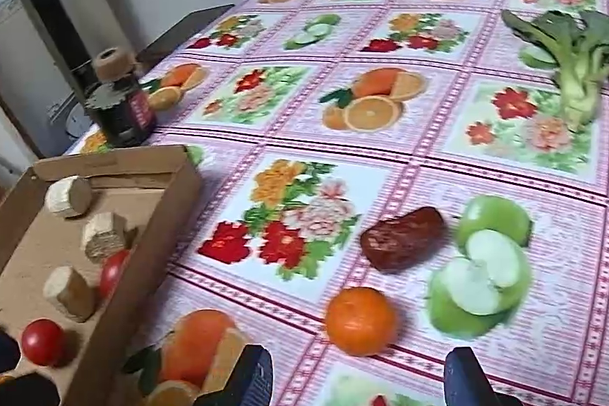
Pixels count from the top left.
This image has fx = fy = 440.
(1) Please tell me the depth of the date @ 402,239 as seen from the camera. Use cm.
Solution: 20.8 cm.
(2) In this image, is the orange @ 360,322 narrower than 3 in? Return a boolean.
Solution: True
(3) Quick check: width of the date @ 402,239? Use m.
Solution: 0.026 m.
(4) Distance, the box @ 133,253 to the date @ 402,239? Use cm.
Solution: 15.0 cm.
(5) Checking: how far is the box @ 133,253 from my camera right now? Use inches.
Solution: 8.8 in.
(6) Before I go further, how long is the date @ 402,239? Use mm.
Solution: 44 mm.
